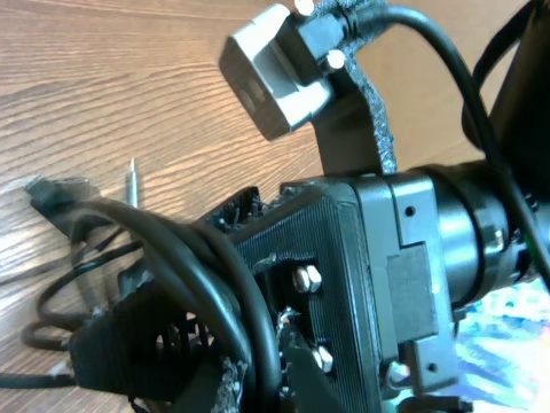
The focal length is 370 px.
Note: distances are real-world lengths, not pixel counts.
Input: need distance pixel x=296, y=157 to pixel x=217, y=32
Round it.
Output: 25 cm or so.
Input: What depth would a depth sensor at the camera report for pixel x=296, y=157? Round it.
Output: Maybe 66 cm.
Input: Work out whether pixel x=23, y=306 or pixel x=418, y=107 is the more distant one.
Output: Pixel x=418, y=107 is more distant.
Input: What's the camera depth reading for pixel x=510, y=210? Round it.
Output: The depth is 14 cm.
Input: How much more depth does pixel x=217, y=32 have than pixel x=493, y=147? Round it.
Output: by 49 cm
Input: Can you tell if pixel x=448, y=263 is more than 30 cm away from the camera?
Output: no
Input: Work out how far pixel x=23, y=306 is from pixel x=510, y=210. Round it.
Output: ~31 cm
